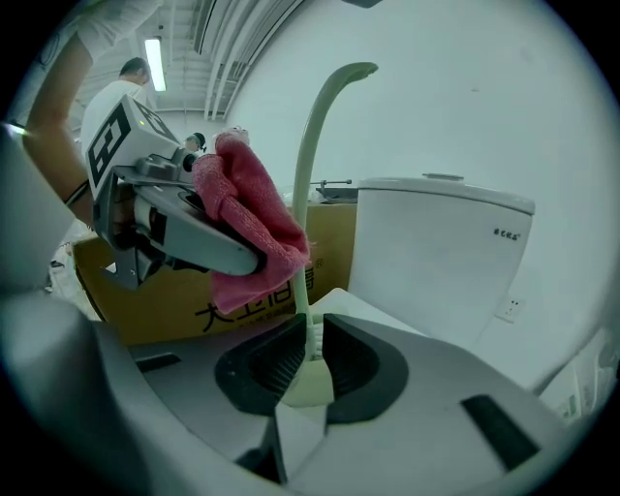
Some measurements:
The depth of the surface at (260, 136) is one hundred twenty-three centimetres.
Between the cloth near (260, 217) and the toilet tank near (445, 242), the one that lies farther from the camera is the toilet tank.
Looking through the camera, the surface at (353, 131) is about fifty-three centimetres away.
The surface at (271, 164) lies at roughly one hundred twelve centimetres from the camera.
From where the picture was taken, the surface at (252, 165) is about nine centimetres away.
Along the camera's viewing axis, the surface at (264, 128) is one hundred fourteen centimetres out.
Relative to the camera, the surface at (215, 209) sits at a depth of eight centimetres.
The surface at (353, 131) and the cloth near (260, 217) are sixty-nine centimetres apart.
